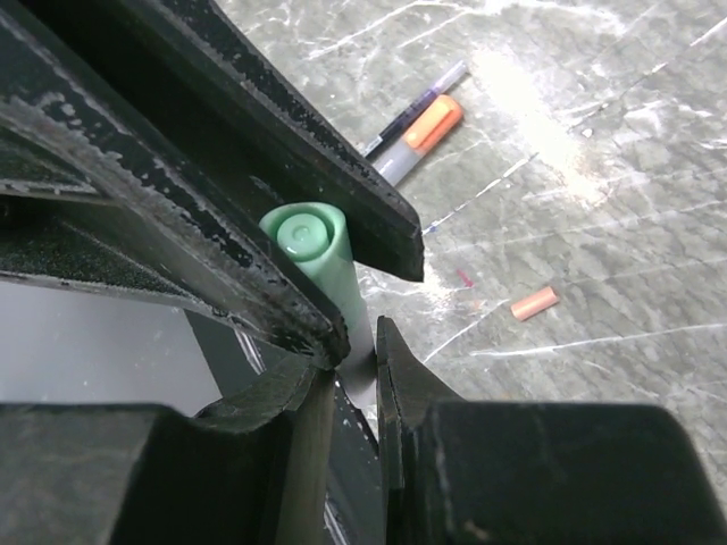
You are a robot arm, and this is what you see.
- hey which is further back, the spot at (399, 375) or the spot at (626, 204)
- the spot at (626, 204)
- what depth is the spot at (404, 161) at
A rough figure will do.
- 35 centimeters
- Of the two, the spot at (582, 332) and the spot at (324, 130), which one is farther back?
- the spot at (582, 332)
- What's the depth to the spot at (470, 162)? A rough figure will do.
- 34 centimeters
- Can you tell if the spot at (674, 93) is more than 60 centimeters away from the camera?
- no
